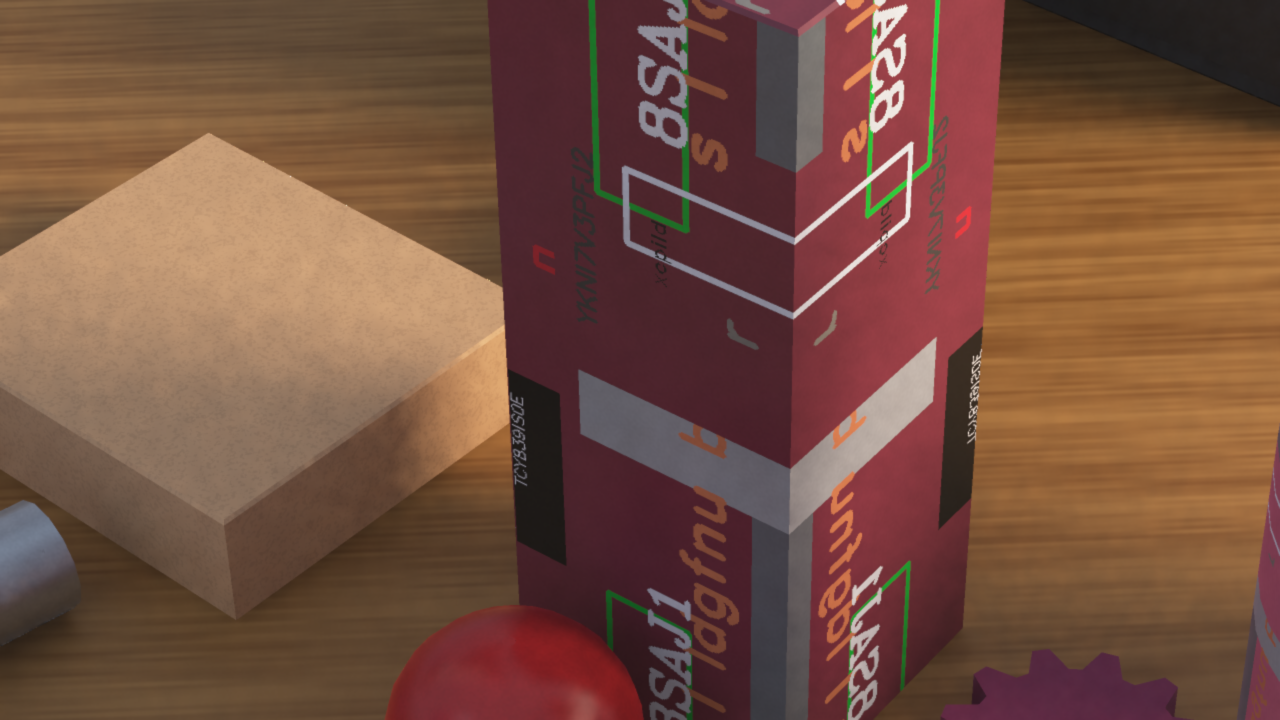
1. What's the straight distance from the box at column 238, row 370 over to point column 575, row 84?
Roughly 17.7 centimeters
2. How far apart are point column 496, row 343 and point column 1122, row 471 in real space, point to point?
Roughly 15.1 centimeters
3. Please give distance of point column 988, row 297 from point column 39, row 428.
Roughly 24.0 centimeters
